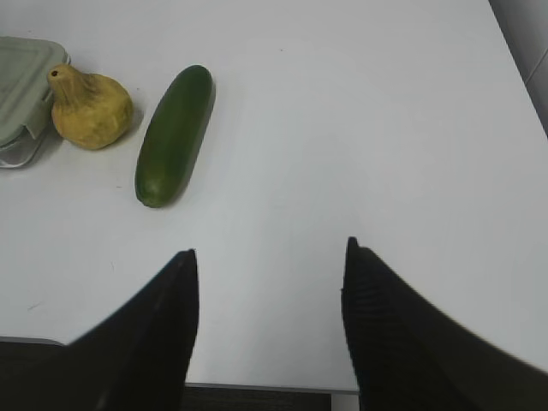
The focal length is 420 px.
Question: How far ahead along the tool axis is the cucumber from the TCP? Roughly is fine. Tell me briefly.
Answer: 0.29m from the fingertips.

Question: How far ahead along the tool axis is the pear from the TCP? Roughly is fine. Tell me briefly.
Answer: 0.29m from the fingertips.

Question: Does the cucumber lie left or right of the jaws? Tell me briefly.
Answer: I'm going with left.

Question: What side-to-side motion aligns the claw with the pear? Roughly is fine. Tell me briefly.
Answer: About 0.16m to the left.

